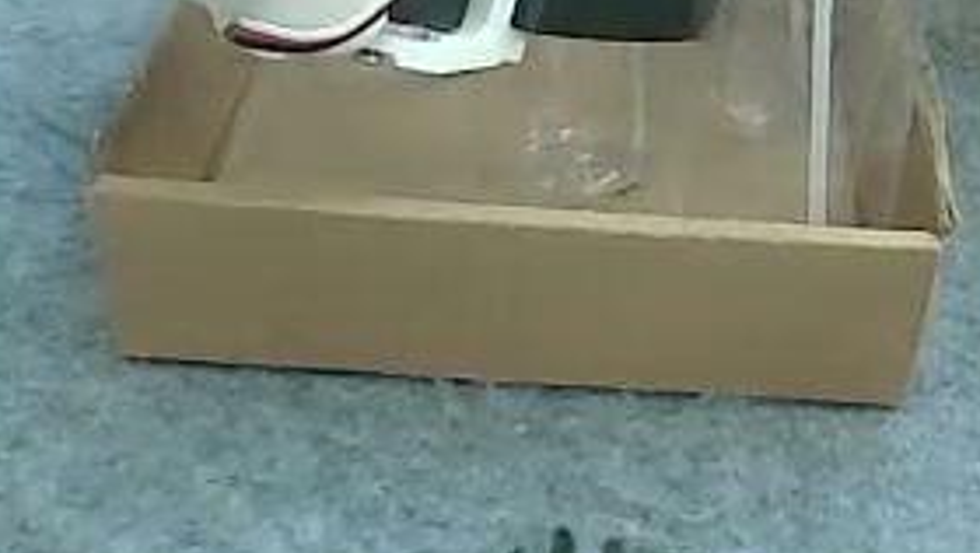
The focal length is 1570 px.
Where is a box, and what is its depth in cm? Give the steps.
Location: (239, 257)
Edge pixels: (96, 178), (945, 234)
Size in the image = sqrt((945 - 96)^2 + (234 - 178)^2) = 851 px
Physical size ≈ 15.0 cm
Distance from the camera = focal length * physical size / size in the image = 1570 * 15.0 / 851 = 27.7 cm
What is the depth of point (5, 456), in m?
0.278
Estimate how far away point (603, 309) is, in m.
0.287
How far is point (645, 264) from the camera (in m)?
0.280
